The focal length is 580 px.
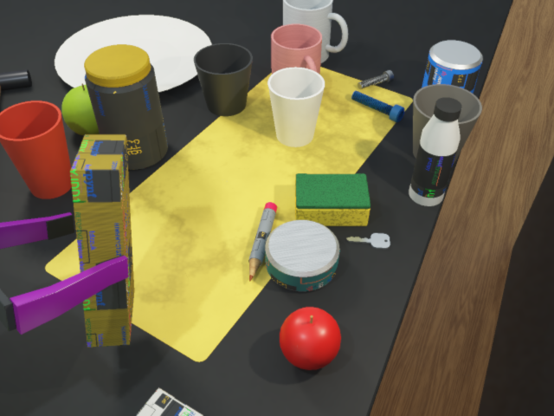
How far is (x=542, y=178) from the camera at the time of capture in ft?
7.14

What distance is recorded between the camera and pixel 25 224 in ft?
1.75

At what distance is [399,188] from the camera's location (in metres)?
0.77

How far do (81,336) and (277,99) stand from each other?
1.254 feet

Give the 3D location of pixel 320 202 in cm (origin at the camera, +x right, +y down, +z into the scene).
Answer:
(5.3, -0.7, 69.9)

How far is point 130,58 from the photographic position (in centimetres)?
71.8

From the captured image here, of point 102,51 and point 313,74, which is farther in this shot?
point 313,74

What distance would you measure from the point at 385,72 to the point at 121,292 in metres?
0.61

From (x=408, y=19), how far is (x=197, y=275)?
2.298 ft

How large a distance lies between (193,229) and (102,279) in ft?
0.82

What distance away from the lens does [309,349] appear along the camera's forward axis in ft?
1.80

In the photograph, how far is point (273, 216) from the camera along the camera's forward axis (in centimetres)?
71.9

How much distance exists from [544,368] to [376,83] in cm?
54.6

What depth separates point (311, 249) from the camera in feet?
2.13

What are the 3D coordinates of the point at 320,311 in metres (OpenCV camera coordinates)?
(0.044, 0.103, 0.572)

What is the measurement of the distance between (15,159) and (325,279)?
1.308ft

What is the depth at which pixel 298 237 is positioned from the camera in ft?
2.17

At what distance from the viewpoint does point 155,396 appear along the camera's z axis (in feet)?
1.60

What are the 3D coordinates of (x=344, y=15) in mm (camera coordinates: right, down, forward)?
(129, -371, 1107)
